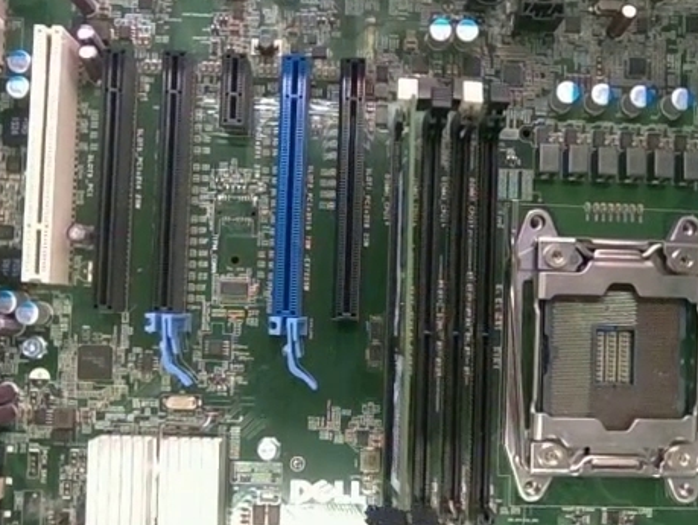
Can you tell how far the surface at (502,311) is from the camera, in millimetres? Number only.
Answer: 209
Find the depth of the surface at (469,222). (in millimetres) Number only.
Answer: 213
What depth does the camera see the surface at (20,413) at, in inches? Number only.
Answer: 8.2
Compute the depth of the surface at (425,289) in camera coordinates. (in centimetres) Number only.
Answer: 21.0
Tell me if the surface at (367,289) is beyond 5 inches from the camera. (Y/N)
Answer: Y
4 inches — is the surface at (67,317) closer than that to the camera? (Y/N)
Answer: N
